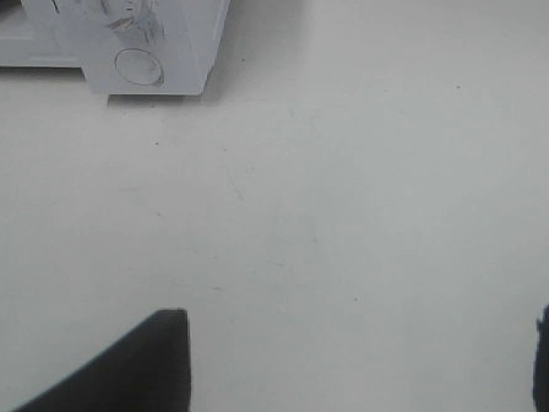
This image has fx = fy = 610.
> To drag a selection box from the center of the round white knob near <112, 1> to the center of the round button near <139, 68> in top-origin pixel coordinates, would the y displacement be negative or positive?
positive
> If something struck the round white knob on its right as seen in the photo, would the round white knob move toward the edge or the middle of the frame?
the edge
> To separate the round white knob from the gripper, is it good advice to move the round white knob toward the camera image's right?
no
